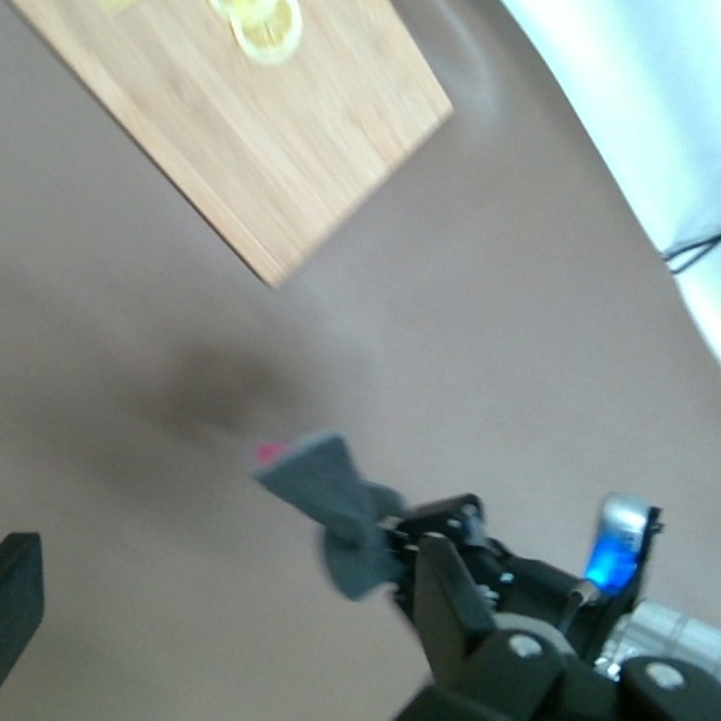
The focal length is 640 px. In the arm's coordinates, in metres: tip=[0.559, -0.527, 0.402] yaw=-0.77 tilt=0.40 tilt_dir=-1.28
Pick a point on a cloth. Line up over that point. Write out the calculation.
Cloth: pixel (322, 490)
Going straight down, the gripper lands at: (90, 286)
Offset right in the picture ≈ 0.110 m
Offset up in the picture ≈ -0.094 m
Picture right, in the arm's axes = (cos(yaw), sin(yaw)) = (cos(-0.77), sin(-0.77)) = (0.718, -0.696)
Picture up, in the arm's axes = (-sin(yaw), cos(yaw)) = (0.696, 0.718)
Move = offset right × picture right + offset up × picture up = 0.110 × (0.718, -0.696) + (-0.094) × (0.696, 0.718) = (0.014, -0.144) m
New position = tip + move = (0.559, -0.527) + (0.014, -0.144) = (0.573, -0.671) m
Length of the move = √(0.014² + (-0.144)²) = 0.145 m
Already lined up (within 0.02 m)? 0.145 ≥ 0.02, so no
